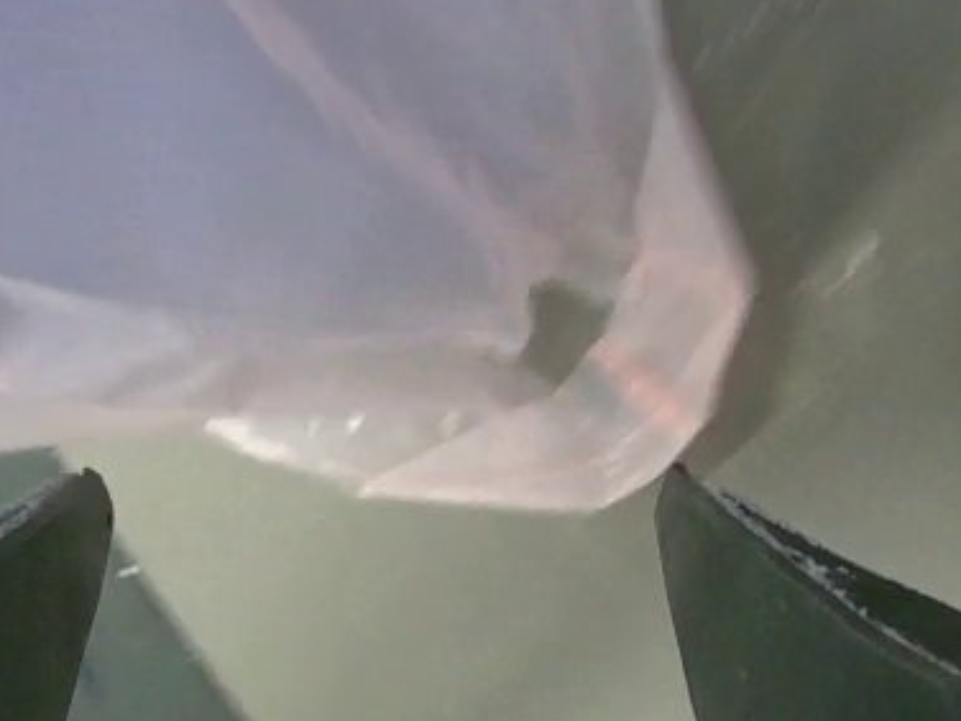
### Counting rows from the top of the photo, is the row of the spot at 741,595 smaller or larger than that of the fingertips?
larger

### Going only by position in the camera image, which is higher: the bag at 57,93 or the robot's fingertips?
the bag at 57,93

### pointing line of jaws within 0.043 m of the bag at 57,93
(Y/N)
N

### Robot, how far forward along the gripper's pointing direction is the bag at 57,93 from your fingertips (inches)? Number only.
2.3

